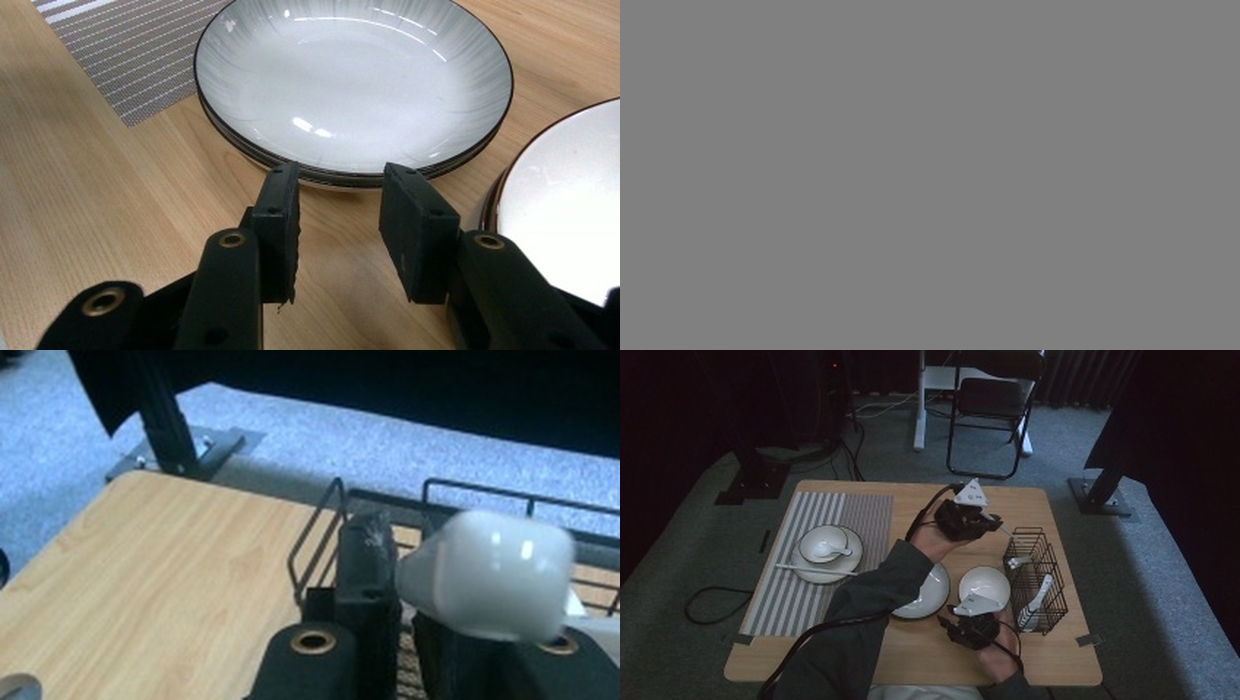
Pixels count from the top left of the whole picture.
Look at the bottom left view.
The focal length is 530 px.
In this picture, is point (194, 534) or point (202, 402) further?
point (202, 402)

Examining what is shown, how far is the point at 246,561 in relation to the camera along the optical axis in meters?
0.447

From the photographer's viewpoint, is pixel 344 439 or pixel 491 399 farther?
pixel 344 439

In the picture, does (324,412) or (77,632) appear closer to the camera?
(77,632)

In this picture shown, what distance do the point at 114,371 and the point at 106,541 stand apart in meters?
1.026

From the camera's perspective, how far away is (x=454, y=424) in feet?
4.113

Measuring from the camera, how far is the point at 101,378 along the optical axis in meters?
1.366

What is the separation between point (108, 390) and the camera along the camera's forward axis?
139.5 centimetres

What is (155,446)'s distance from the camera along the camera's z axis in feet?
5.073

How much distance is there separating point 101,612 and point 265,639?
136mm

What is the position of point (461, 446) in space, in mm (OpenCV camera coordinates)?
(442, -227, 1520)

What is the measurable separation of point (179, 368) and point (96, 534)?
41.76 inches

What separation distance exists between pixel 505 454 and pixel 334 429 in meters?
0.514

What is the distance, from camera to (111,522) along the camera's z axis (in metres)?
0.503

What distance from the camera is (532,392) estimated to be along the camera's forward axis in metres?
1.105

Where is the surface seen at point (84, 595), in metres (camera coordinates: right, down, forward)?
(-0.181, 0.058, 0.443)

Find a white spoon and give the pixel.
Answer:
(488, 579)

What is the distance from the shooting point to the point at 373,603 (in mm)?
81
